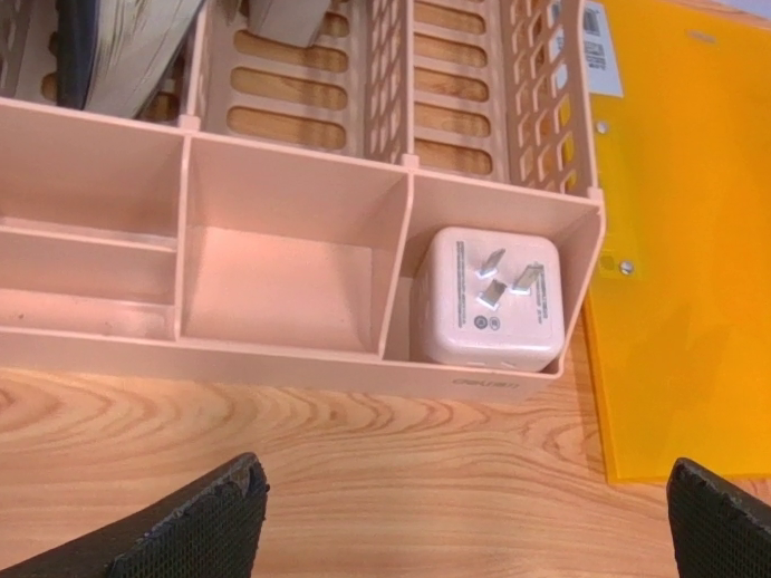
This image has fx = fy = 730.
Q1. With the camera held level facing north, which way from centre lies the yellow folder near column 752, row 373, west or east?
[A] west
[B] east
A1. [B] east

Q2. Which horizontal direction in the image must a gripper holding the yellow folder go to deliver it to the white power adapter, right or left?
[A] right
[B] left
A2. [B] left

